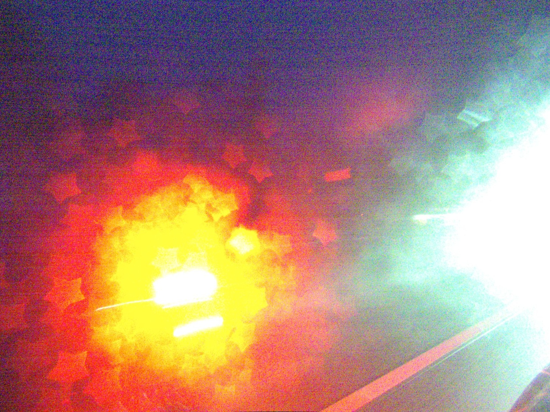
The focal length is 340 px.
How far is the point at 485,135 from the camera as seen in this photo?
45.0 metres

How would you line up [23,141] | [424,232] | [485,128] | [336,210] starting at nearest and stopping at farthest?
[424,232] < [23,141] < [336,210] < [485,128]

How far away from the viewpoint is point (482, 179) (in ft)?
144

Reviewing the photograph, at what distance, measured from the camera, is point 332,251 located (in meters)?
10.6

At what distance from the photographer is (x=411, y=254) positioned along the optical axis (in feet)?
32.5

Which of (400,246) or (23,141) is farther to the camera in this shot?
(23,141)

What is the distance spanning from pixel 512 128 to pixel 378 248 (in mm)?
43084

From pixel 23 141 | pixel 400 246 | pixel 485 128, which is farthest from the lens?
pixel 485 128

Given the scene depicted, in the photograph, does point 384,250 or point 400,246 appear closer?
point 384,250

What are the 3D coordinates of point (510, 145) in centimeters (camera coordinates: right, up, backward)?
(3230, 801, -4637)

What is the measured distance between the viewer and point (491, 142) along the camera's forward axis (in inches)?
1786

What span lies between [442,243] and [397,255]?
409 cm

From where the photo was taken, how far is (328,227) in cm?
2402

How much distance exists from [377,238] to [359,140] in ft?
45.4

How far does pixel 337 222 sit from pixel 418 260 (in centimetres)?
1977

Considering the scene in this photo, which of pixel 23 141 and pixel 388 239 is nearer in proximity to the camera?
pixel 388 239

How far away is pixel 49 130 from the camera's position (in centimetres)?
1980

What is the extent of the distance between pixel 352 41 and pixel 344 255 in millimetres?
8973

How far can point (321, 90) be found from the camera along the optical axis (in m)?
1.29

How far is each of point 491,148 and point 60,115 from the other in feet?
156

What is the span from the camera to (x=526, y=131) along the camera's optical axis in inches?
2010

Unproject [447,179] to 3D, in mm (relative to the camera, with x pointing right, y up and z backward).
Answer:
(24474, 3571, -48221)

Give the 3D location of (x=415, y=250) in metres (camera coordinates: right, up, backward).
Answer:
(4.43, -1.36, -10.73)
